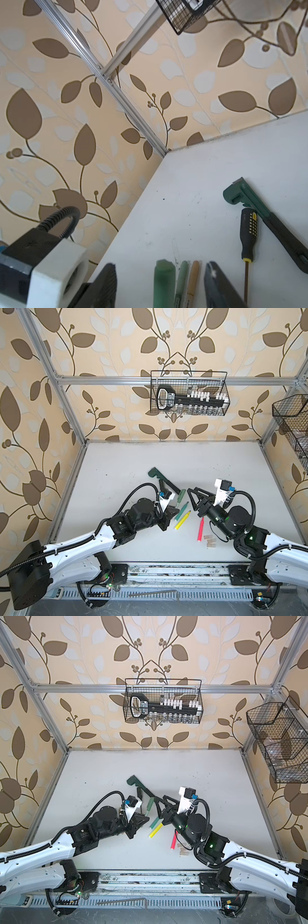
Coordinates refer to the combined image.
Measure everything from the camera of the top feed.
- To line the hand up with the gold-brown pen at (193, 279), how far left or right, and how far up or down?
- 66 millimetres to the right / 258 millimetres down.
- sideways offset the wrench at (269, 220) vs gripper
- 196 millimetres to the right.
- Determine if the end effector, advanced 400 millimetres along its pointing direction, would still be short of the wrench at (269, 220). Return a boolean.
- False
